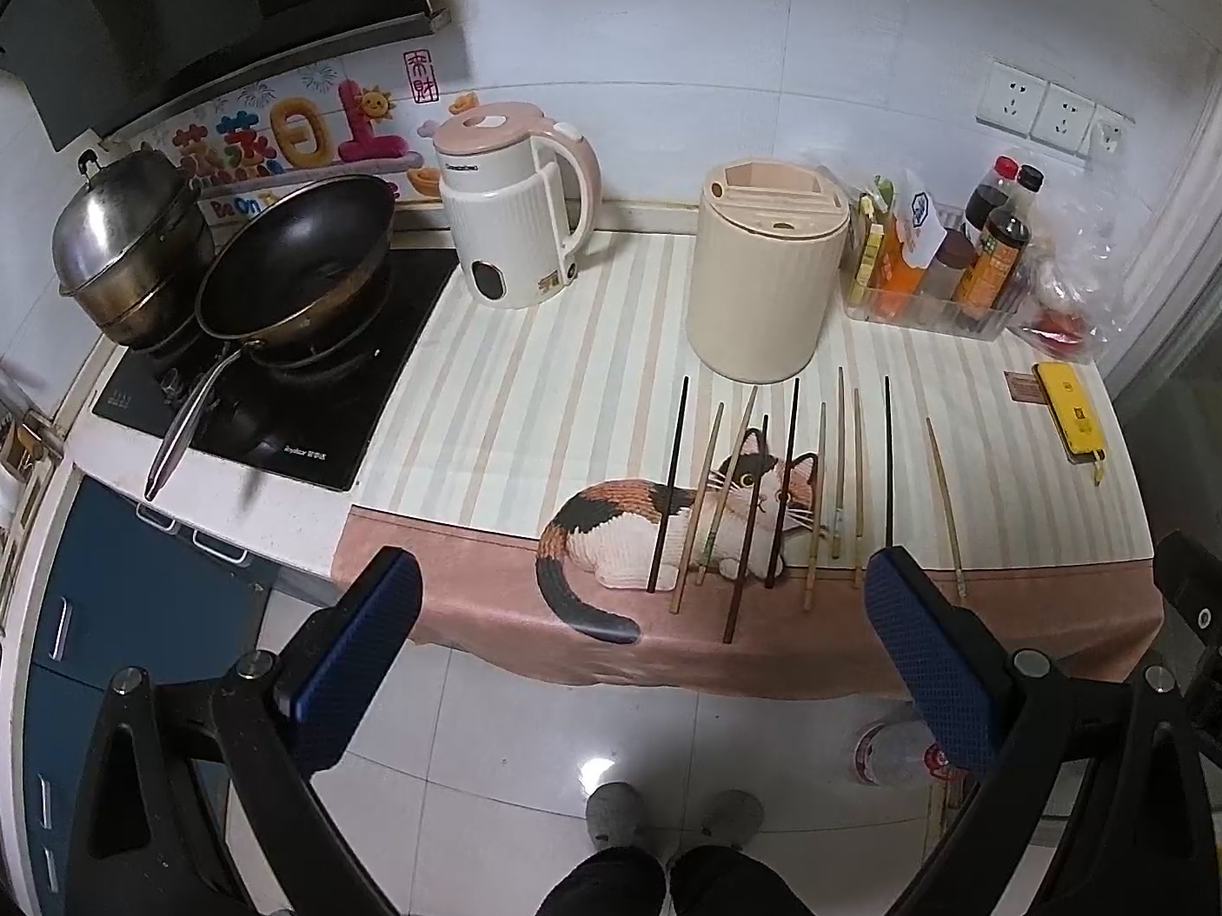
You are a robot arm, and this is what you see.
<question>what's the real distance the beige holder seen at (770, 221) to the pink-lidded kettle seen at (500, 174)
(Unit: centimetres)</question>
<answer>Approx. 28.5 centimeters</answer>
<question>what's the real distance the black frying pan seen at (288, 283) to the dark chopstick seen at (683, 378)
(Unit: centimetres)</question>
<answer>Approx. 57.0 centimeters</answer>
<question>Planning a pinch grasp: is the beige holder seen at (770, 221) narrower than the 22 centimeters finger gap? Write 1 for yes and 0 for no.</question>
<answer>1</answer>
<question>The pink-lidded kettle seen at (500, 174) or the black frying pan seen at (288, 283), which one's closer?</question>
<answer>The pink-lidded kettle</answer>
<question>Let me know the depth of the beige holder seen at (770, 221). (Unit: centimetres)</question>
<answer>Approx. 44.0 centimeters</answer>
